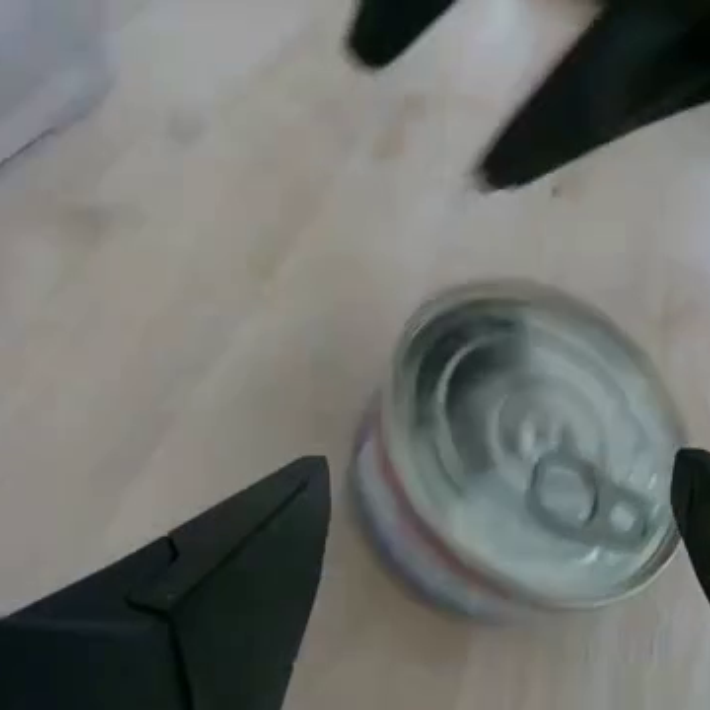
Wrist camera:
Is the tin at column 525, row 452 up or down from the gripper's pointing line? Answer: down
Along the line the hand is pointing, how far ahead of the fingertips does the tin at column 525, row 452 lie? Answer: 5.3 centimetres
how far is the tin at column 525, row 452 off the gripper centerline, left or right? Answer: right: 1.2 centimetres
